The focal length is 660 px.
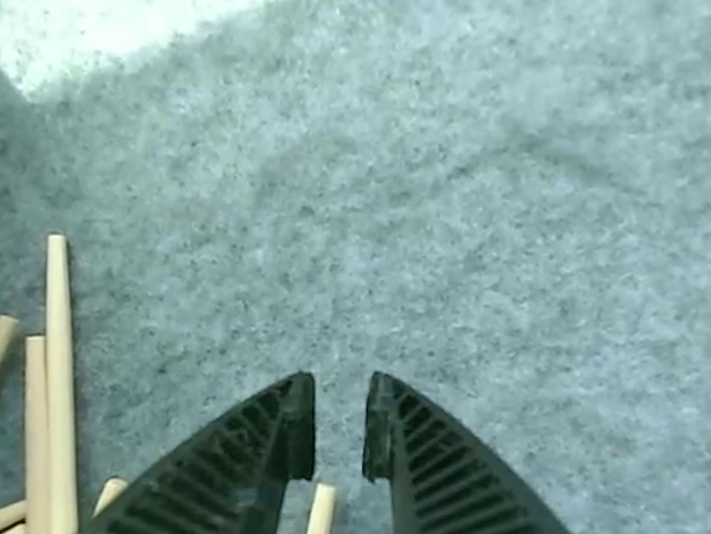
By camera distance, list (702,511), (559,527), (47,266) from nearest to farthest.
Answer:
(559,527)
(702,511)
(47,266)

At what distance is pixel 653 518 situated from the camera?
0.142 meters

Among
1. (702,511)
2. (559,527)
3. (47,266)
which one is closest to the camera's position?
(559,527)

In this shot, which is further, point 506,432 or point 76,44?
point 76,44

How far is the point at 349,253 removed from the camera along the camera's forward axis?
0.517 ft

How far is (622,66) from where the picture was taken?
0.155 metres

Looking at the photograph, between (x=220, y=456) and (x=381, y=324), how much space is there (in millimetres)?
63

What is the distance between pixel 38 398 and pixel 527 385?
0.114m

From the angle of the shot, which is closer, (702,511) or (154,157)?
(702,511)

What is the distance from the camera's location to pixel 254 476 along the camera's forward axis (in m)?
0.096

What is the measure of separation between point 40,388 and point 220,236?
5.5 cm

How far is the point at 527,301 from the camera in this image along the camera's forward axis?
151 mm

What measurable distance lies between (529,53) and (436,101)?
2.5cm

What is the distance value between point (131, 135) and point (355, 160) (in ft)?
0.190

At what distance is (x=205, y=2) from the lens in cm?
17.0

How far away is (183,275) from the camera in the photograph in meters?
0.162

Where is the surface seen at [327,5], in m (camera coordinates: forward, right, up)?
(0.166, -0.007, 0.065)

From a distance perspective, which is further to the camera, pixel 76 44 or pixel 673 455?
pixel 76 44

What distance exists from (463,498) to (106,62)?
0.140 metres

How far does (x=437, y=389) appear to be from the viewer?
0.497ft

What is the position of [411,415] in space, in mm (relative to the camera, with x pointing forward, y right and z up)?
(115, 10, -26)

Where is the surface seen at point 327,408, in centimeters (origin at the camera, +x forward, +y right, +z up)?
(15.4, -0.6, -3.3)

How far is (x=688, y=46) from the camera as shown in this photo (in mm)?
154
